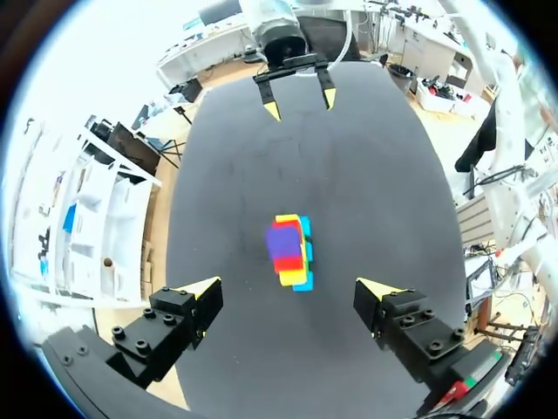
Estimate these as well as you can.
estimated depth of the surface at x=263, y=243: 34.1 centimetres.
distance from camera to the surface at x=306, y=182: 36.1 centimetres.
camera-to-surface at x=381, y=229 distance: 30.6 centimetres.
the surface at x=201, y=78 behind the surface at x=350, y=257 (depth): 175.3 centimetres.
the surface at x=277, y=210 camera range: 35.5 centimetres.
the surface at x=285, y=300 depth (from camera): 30.1 centimetres.
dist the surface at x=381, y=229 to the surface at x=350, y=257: 8.0 centimetres.
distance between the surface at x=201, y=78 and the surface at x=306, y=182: 299.1 centimetres.
